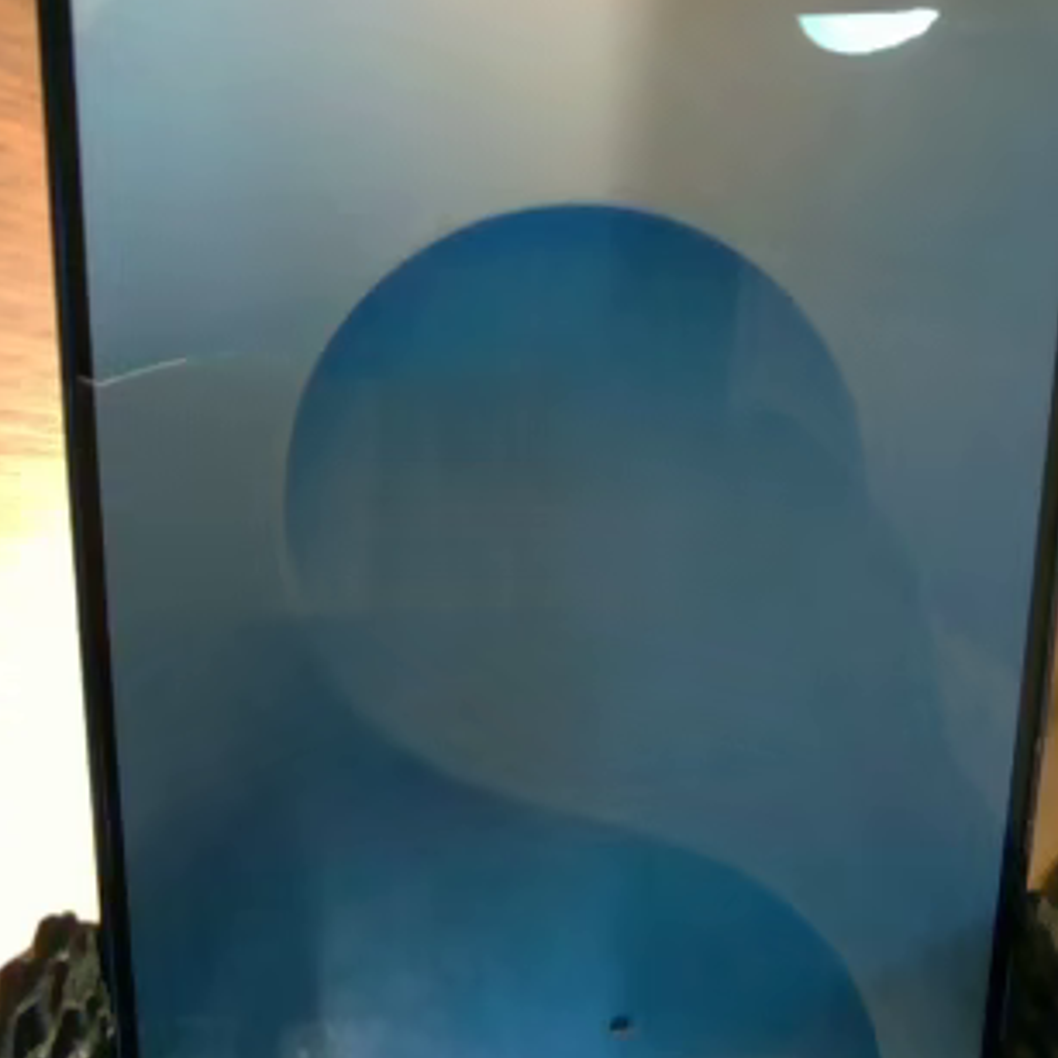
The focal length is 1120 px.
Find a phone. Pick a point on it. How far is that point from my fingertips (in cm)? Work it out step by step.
Where the fingertips would meet: at (563, 983), depth ≈ 9.5 cm
Phone: at (577, 256), depth ≈ 8.2 cm
Ahead = object depth − fingertip depth = 8.2 − 9.5 = -1.3 cm
Right of the fingertips ≈ 0.1 cm
Down from the fingertips ≈ -5.8 cm
Distance = √(ahead² + right² + down²) = √((-1.3)² + 0.1² + (-5.8)²) = 5.9 cm
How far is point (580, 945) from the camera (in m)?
0.09
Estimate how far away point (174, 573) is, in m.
0.08
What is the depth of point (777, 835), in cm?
9.1
